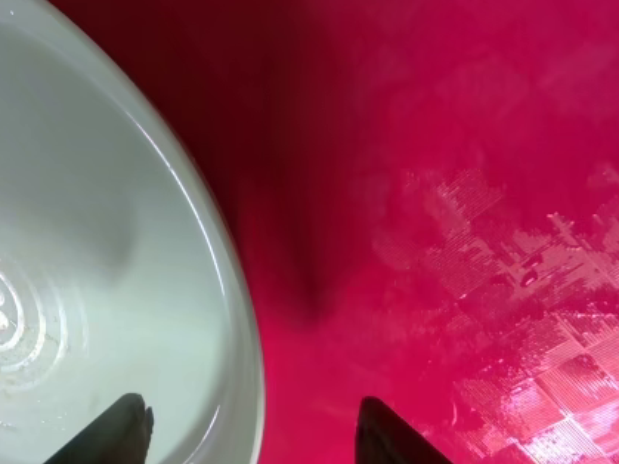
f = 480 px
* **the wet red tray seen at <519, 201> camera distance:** 4.0 inches
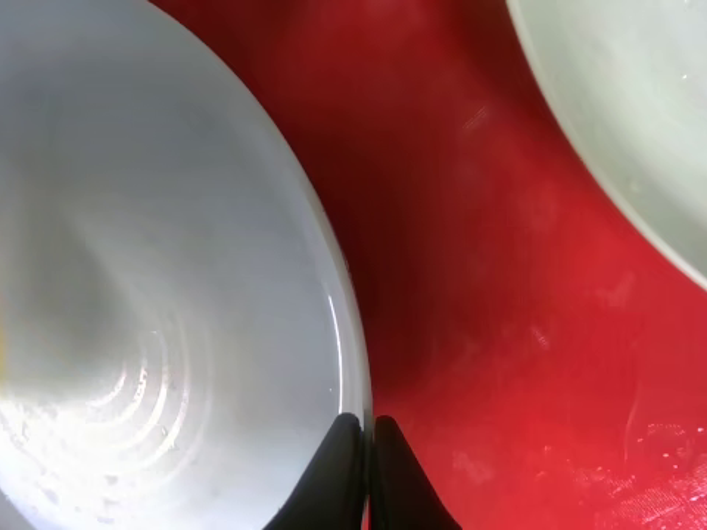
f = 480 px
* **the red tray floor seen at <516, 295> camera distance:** 4.1 inches
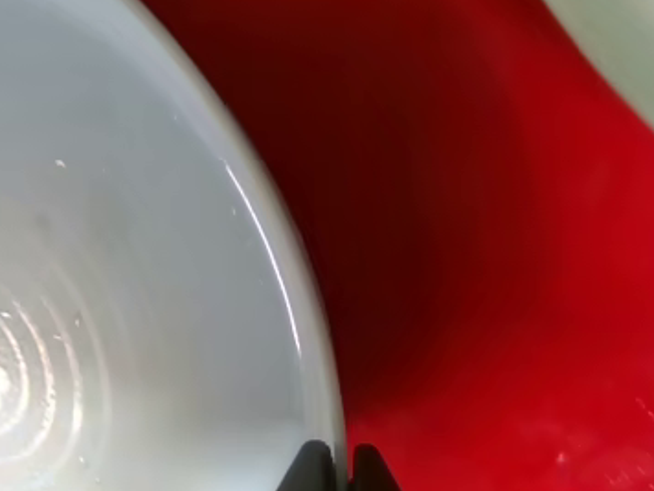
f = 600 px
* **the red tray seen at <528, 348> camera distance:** 3.9 inches
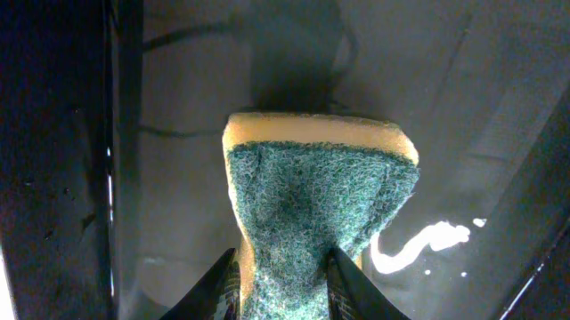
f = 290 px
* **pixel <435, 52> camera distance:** 3.5 inches
